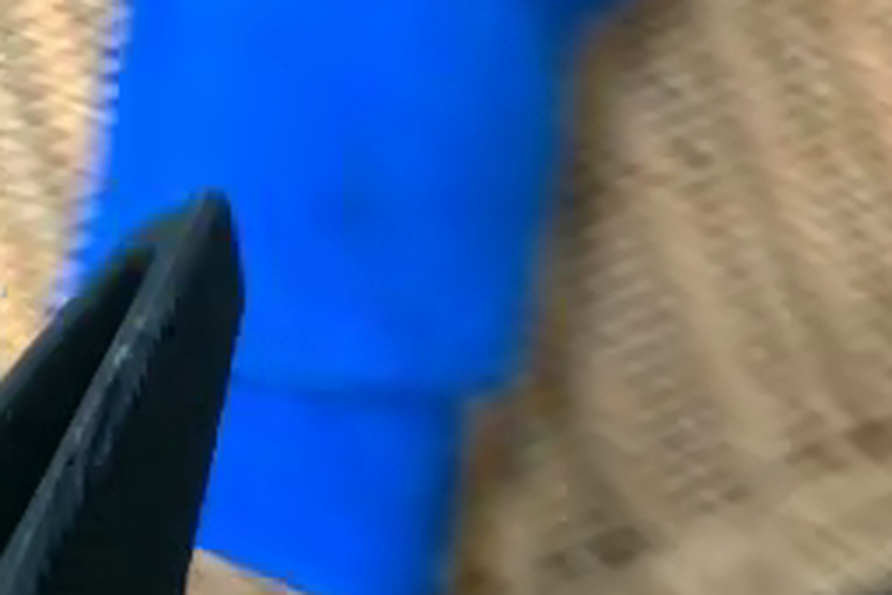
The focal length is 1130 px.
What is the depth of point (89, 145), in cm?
24.8
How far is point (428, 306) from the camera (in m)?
0.205
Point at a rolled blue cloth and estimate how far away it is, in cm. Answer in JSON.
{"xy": [393, 12], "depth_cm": 20.1}
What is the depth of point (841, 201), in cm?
25.8
